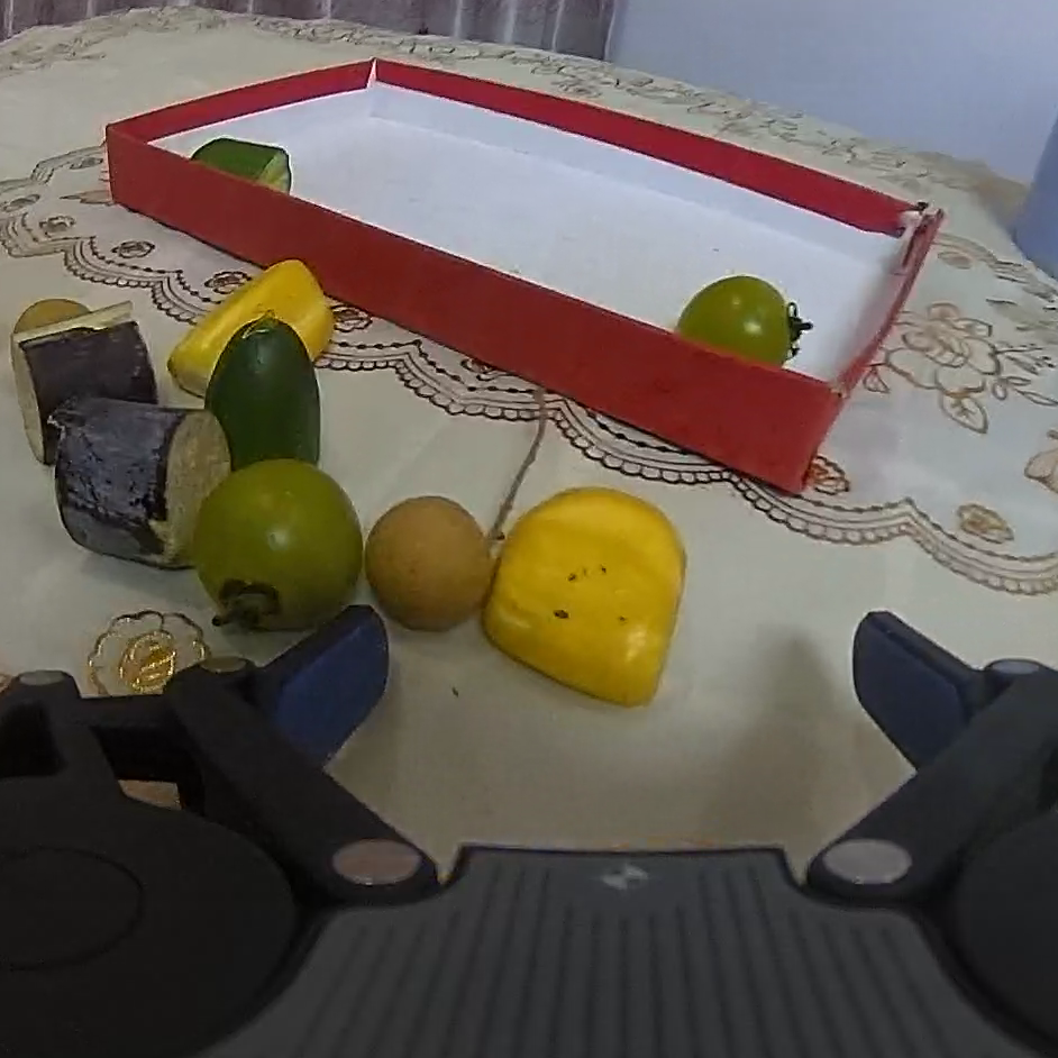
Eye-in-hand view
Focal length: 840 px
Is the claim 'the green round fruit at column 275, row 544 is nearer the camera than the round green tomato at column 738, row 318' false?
no
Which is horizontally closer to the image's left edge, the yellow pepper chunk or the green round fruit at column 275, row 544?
the green round fruit
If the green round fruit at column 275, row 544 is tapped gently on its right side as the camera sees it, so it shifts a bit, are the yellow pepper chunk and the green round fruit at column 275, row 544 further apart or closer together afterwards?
further apart
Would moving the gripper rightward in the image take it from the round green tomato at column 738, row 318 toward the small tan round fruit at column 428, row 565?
no
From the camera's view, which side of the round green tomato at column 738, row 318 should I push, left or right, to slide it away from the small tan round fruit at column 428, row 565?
left
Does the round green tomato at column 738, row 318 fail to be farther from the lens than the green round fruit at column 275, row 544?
no
